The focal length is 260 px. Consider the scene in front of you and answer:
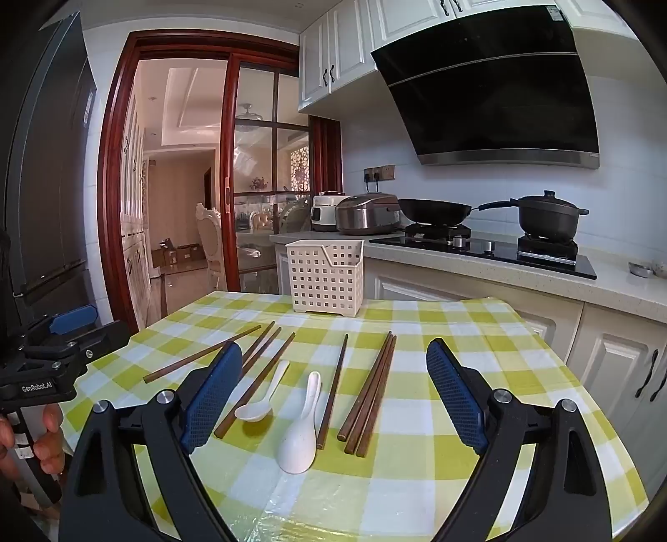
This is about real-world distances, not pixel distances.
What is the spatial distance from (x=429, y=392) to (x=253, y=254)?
1.55 meters

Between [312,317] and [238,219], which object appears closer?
[312,317]

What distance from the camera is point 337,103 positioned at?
4.434ft

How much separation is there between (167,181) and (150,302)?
11.323 feet

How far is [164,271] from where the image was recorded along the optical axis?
4405 mm

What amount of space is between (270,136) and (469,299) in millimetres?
1604

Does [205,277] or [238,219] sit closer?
[238,219]

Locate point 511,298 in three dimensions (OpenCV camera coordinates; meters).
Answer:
(0.435, 0.056, 0.527)

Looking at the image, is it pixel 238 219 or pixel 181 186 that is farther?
pixel 181 186

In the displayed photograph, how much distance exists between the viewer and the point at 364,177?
5.376 feet

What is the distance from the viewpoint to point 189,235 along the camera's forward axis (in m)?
5.34

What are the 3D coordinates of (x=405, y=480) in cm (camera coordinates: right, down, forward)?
(6.1, 17.8, 16.5)

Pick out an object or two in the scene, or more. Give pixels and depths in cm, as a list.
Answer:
- smaller spoon (256, 412): 23.4 cm
- single chopstick (333, 390): 29.7 cm
- larger spoon (302, 429): 21.9 cm

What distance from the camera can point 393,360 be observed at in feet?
1.18

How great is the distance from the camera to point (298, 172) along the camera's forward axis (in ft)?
5.75

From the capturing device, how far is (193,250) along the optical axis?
5.35 metres

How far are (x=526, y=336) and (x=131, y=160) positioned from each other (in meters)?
3.07

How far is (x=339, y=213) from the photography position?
1.28 metres
